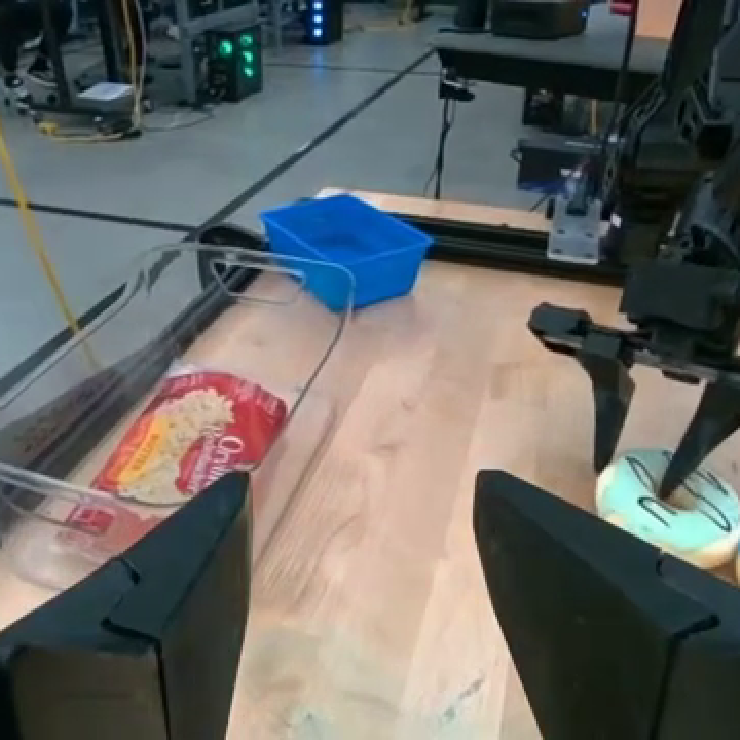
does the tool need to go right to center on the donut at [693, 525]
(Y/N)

Y

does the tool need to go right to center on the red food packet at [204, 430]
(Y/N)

N

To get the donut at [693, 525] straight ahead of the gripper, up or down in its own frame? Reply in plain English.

To aim directly at the donut at [693, 525], the end effector must shift, in its own frame, down.

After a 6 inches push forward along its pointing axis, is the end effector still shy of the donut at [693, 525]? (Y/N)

Y

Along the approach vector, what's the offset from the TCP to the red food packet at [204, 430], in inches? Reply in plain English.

Measured along the approach axis, the fingertips are short of the red food packet at [204, 430] by 12.5 inches.

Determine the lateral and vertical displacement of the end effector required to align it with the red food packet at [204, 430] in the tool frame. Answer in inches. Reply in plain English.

Aligning the claw with the red food packet at [204, 430] in the end effector's frame takes 3.0 inches to the left and 5.3 inches down.

